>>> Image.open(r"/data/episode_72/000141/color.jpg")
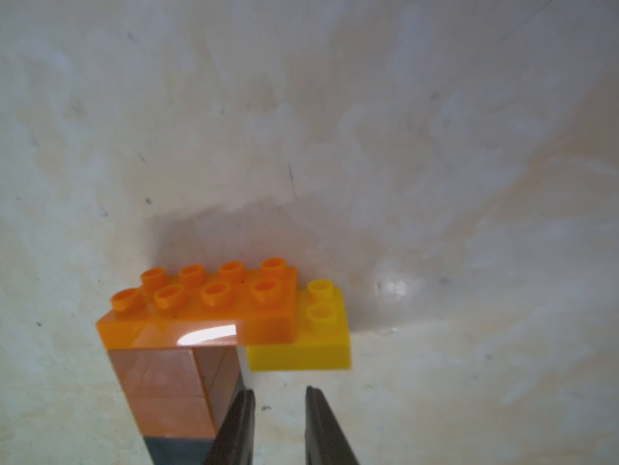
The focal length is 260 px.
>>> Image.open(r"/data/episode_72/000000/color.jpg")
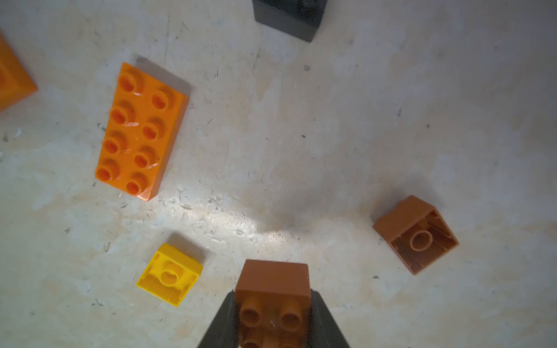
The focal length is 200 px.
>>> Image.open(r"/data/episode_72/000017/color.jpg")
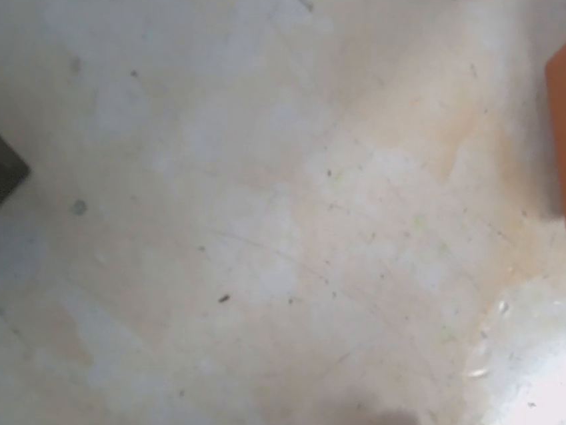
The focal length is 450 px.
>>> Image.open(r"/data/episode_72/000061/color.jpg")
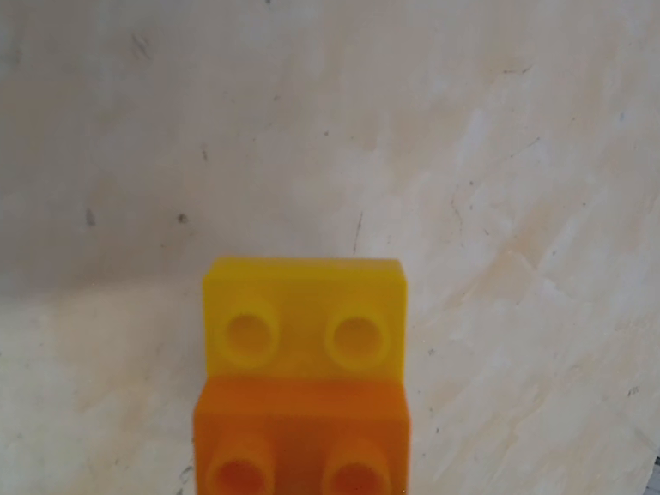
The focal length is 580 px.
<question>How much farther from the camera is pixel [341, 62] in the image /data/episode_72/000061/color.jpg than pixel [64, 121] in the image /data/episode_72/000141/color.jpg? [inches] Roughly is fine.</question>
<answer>2 in.</answer>
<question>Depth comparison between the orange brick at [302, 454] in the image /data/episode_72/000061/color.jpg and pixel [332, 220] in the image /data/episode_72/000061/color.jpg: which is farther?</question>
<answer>Pixel [332, 220] in the image /data/episode_72/000061/color.jpg.</answer>
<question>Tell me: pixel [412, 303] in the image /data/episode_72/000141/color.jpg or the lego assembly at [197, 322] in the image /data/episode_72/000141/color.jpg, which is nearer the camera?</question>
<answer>The lego assembly at [197, 322] in the image /data/episode_72/000141/color.jpg.</answer>
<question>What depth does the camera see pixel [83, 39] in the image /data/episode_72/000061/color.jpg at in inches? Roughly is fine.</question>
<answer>4 in.</answer>
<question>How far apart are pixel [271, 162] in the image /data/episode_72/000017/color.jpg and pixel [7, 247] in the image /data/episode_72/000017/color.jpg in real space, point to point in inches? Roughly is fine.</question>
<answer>2 in.</answer>
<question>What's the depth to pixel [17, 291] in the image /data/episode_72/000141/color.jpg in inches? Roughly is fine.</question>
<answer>4 in.</answer>
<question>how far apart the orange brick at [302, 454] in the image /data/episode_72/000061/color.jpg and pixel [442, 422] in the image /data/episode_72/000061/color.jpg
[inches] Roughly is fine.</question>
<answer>6 in.</answer>
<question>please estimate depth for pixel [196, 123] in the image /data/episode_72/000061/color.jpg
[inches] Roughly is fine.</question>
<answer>5 in.</answer>
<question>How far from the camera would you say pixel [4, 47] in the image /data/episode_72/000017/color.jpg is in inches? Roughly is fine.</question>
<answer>4 in.</answer>
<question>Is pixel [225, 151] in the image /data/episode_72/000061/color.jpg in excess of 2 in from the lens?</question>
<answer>Yes.</answer>
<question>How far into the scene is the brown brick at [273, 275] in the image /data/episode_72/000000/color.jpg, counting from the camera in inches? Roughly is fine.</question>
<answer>4 in.</answer>
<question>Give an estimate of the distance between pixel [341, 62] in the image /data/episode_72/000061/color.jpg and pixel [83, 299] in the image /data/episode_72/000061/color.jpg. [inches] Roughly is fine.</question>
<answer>3 in.</answer>
